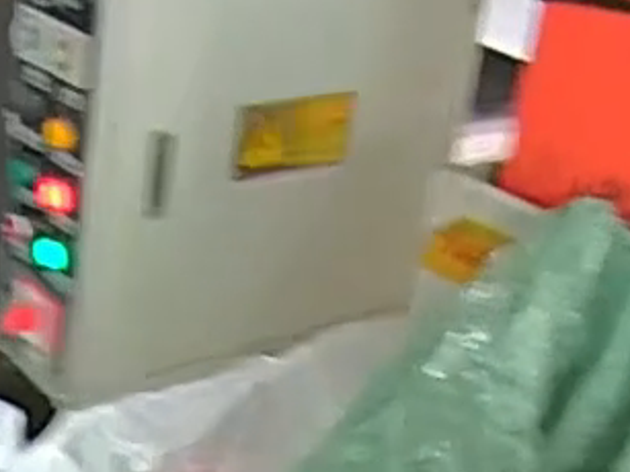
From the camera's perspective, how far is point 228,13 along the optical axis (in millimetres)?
1131

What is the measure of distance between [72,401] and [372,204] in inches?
14.84

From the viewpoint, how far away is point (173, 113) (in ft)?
3.738

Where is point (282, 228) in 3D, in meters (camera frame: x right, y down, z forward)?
(-0.034, -0.007, 1.291)

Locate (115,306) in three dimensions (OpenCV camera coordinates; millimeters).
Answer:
(-189, 67, 1191)

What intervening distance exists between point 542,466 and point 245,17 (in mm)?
550

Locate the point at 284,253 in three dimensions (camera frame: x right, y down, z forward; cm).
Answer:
(-3.2, 1.8, 130.6)

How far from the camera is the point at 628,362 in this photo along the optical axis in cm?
77.6

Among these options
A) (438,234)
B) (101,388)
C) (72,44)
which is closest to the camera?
(438,234)

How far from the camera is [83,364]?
121.1 cm

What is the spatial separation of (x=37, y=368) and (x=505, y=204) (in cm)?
59.1

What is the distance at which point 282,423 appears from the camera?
4.224 feet

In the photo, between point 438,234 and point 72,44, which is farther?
point 72,44

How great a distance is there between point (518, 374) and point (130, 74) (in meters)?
0.494

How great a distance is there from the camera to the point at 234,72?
3.835 feet

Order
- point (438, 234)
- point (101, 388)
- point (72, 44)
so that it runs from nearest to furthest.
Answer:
point (438, 234) → point (72, 44) → point (101, 388)

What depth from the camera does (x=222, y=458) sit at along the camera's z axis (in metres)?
1.263

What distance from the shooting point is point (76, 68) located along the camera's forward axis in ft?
3.500

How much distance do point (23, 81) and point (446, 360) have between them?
549mm

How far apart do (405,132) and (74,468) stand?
0.489m

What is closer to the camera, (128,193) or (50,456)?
(128,193)

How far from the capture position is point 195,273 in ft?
4.063
